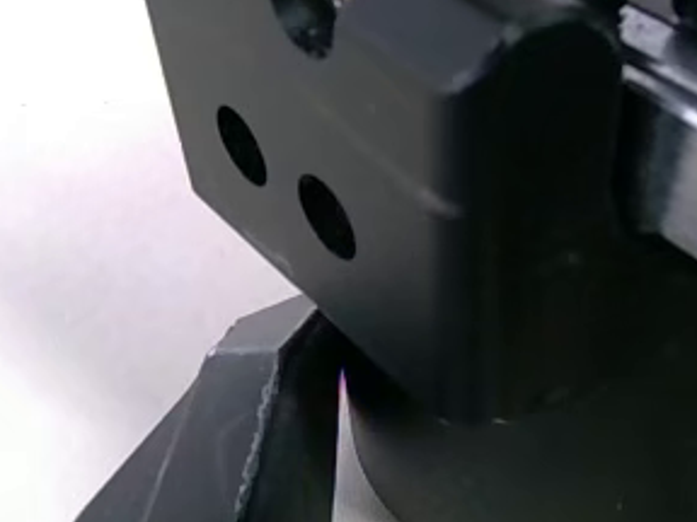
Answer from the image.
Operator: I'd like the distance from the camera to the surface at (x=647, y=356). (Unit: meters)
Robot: 0.062 m
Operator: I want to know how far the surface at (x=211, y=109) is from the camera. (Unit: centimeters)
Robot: 7.3 cm
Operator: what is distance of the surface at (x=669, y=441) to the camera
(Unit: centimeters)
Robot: 7.6 cm
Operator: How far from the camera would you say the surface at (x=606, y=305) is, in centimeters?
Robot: 5.8 cm
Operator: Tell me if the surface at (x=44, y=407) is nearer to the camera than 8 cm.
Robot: no
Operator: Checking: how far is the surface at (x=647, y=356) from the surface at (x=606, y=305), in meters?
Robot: 0.007 m
